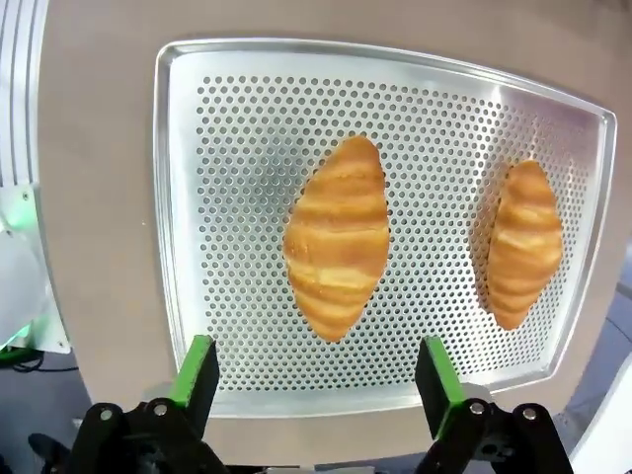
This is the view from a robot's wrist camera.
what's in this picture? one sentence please two golden-brown croissants sit on a perforated metal tray on a tan surface, with a black and green gripper at the bottom edge.
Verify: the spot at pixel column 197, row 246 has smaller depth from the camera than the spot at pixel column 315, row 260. No
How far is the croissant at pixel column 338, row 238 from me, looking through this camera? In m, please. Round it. 0.22
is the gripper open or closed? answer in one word open
